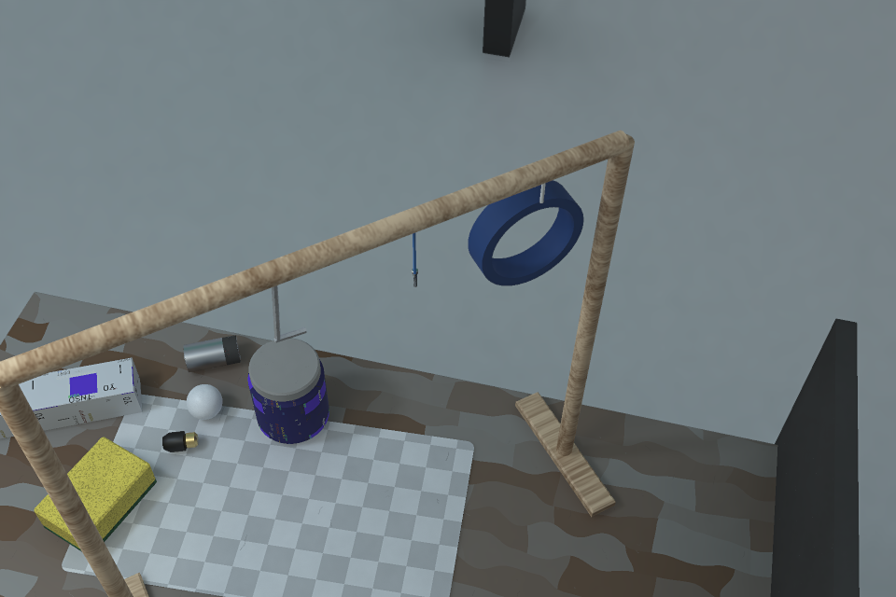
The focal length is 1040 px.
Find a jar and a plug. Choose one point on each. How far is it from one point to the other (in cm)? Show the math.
Jar: pixel (288, 391), depth ≈ 108.9 cm
Plug: pixel (179, 441), depth ≈ 114.0 cm
Gap across the image ≈ 14.1 cm
Depth gap = 114.0 − 108.9 = 5.1 cm
Total distance = √(gap across the image² + depth gap²) = √(14.1² + 5.1²) = 15.0 cm
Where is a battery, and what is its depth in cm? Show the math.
Pixel: (212, 354)
Opposite edges: (185, 358), (238, 348)
Size in pixels = √((238 − 185)² + (358 − 348)²) = 54 px
Actual size ≈ 6.1 cm
Depth = focal length × actual size ÷ size in pixels = 1040 × 6.1 ÷ 54 = 117.5 cm
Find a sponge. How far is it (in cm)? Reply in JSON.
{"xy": [102, 490], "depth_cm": 108.1}
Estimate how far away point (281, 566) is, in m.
1.071
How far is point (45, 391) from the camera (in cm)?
115.2
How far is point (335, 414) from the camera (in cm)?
119.1
